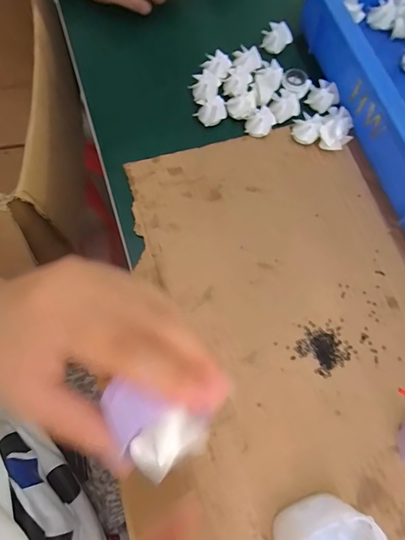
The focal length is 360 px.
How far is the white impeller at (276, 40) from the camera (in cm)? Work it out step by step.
Edge pixels: (275, 22), (275, 54)
True span ≈ 3.8 cm
Span in pixels = 54 - 22 = 32 px
Depth = focal length · true span / span in pixels = 360 · 3.8 / 32 = 42.8 cm
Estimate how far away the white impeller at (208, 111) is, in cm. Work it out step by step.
Edge pixels: (198, 120), (224, 100)
True span ≈ 3.4 cm
Span in pixels = √((224 - 198)² + (120 - 100)²) = 33 px
Depth = focal length · true span / span in pixels = 360 · 3.4 / 33 = 37.1 cm
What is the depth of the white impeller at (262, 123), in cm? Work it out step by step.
Edge pixels: (269, 108), (249, 135)
True span ≈ 3.6 cm
Span in pixels = √((269 - 249)² + (135 - 108)²) = 34 px
Depth = focal length · true span / span in pixels = 360 · 3.6 / 34 = 38.1 cm
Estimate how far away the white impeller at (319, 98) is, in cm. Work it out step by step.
Edge pixels: (333, 82), (318, 113)
True span ≈ 3.7 cm
Span in pixels = √((333 - 318)² + (113 - 82)²) = 34 px
Depth = focal length · true span / span in pixels = 360 · 3.7 / 34 = 39.2 cm
